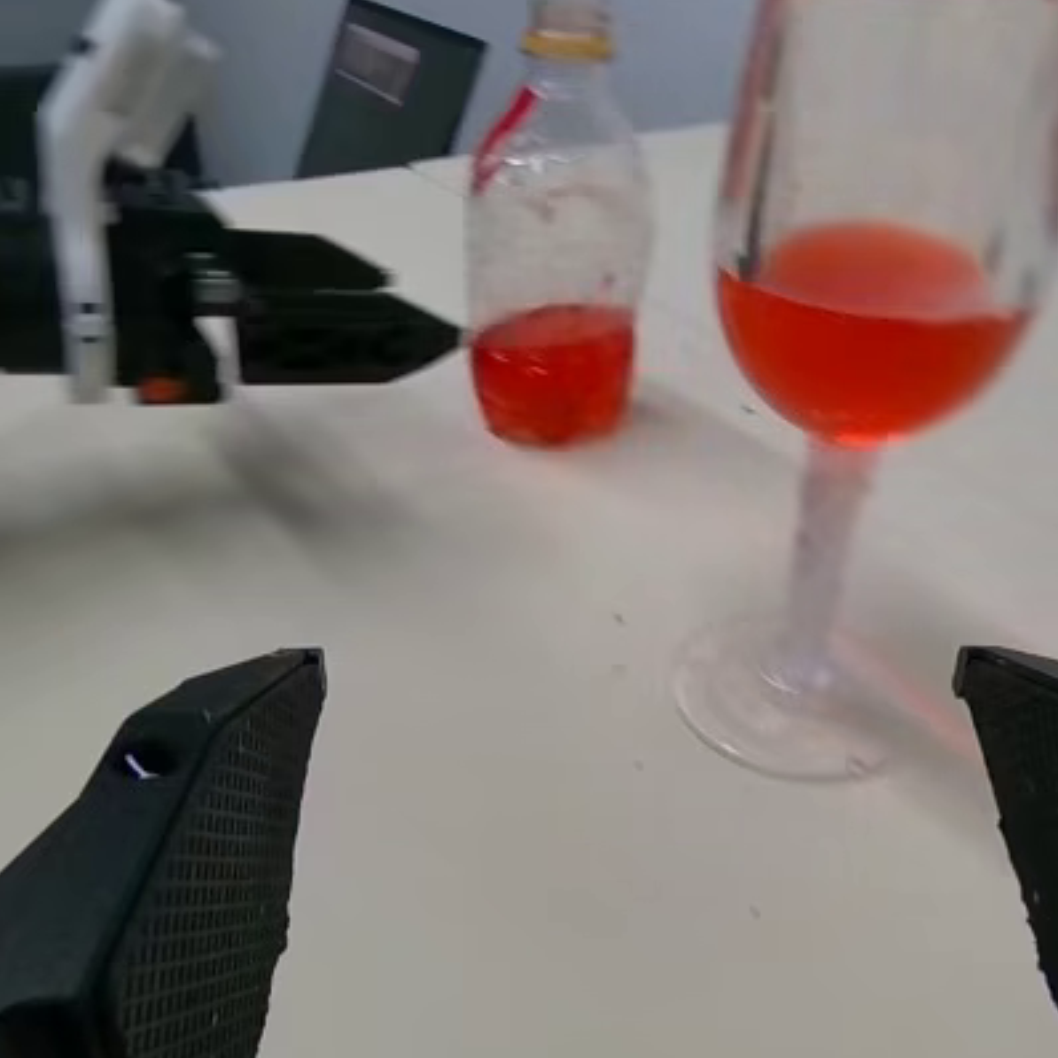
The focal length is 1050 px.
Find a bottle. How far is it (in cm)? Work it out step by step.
Location: (562, 213)
Opposite edges: (466, 221), (649, 221)
Span in the image = 649 - 466 = 183 px
Actual span: about 6.7 cm
Distance = focal length * actual span / span in the image = 1050 * 6.7 / 183 = 38.4 cm
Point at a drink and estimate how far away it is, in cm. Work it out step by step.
Location: (870, 325)
Opposite edges: (756, 387), (976, 263)
Span in the image = sqrt((976 - 756)^2 + (387 - 263)^2) = 253 px
Actual span: about 4.9 cm
Distance = focal length * actual span / span in the image = 1050 * 4.9 / 253 = 20.3 cm
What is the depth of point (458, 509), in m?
0.381
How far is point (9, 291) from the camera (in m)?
0.299
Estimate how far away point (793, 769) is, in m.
0.274
